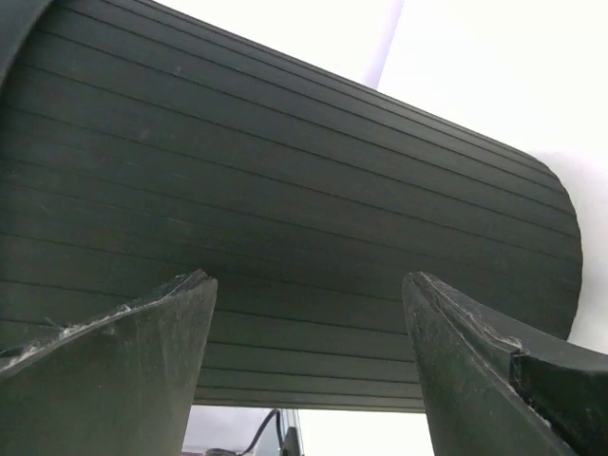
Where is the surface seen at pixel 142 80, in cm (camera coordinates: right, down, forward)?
(-5.3, -4.8, 13.5)

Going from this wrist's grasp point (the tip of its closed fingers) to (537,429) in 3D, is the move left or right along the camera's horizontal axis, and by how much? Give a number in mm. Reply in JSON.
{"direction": "right", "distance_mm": 34}

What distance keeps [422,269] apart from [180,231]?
94 mm

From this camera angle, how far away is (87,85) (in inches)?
5.05

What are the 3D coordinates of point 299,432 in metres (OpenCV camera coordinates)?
(-0.006, 0.301, 0.600)

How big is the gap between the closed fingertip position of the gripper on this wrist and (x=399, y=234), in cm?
4.1

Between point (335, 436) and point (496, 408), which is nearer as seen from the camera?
point (496, 408)

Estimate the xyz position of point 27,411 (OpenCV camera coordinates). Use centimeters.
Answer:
(-3.7, 2.5, 5.5)

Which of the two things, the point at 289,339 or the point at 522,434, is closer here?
the point at 522,434

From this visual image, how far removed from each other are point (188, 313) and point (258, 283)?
1.07 inches

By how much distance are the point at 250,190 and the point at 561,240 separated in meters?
0.15

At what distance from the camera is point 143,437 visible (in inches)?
3.59

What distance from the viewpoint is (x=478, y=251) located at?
17.6 centimetres

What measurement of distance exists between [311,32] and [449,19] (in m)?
0.26

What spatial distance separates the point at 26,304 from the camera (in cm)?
11.7

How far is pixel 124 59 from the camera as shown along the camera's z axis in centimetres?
13.4

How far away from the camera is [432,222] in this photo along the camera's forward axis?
6.58 inches

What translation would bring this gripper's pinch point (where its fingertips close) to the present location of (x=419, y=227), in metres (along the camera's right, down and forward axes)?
(0.045, -0.018, 0.015)

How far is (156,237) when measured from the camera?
0.13m

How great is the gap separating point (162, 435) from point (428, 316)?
0.253 ft

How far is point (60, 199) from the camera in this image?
4.74 inches

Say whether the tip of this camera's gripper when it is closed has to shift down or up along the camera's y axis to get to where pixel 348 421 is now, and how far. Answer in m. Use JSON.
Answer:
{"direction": "down", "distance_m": 0.193}

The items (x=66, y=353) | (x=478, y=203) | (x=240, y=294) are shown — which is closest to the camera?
(x=66, y=353)

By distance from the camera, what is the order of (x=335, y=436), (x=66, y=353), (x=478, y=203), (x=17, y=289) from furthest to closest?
(x=335, y=436)
(x=478, y=203)
(x=17, y=289)
(x=66, y=353)

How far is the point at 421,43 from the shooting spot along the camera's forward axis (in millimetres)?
481

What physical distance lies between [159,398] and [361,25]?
64.2 cm

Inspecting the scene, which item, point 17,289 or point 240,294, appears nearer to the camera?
point 17,289
